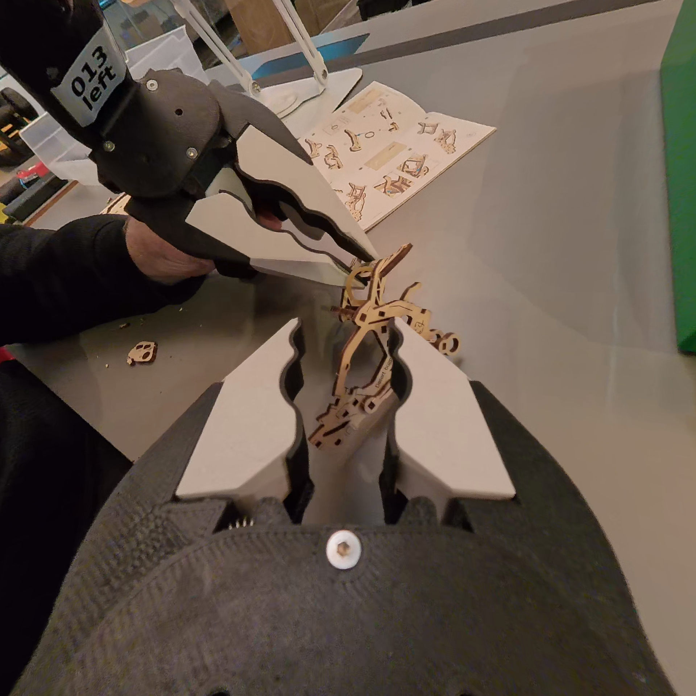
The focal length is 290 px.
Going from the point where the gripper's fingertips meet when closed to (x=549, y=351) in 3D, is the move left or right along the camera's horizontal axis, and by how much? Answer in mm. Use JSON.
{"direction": "right", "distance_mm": 108}

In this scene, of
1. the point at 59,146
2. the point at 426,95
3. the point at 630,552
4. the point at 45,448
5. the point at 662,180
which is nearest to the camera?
the point at 630,552

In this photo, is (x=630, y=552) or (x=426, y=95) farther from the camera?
(x=426, y=95)

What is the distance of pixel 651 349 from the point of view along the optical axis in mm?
142

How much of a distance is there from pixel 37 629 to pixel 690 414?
35.8 cm

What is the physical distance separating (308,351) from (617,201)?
225 millimetres

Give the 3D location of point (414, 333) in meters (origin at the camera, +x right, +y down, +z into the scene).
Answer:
(0.027, -0.006, 0.118)

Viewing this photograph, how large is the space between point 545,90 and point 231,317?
0.349 meters

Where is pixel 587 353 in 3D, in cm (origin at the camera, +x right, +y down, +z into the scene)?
(12.4, 0.3, 15.1)

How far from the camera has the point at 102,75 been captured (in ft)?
0.451

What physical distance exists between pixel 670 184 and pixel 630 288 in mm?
78

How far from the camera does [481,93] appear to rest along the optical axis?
0.975 feet

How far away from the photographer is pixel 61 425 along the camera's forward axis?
0.244 m

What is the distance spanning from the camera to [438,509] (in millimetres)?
65

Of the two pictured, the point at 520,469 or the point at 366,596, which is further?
the point at 520,469

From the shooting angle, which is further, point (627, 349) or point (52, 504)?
point (52, 504)

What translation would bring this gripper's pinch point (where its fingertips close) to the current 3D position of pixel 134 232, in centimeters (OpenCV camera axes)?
(-15.5, -6.9, 5.9)

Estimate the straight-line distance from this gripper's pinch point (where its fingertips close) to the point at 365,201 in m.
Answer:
0.170

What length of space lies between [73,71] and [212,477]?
0.179 m

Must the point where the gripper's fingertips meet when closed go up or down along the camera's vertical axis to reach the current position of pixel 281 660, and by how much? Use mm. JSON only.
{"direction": "down", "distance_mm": 56}

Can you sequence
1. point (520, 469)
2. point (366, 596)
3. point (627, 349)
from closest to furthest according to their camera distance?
point (366, 596) < point (520, 469) < point (627, 349)

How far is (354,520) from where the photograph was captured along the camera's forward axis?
14.8cm

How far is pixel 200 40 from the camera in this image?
428.2 centimetres

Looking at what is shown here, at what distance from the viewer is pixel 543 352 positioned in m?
0.158

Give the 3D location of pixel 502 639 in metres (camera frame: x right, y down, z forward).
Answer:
(0.021, 0.040, 0.040)

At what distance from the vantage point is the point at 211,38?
401 mm

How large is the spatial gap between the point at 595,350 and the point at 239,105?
23.1 cm
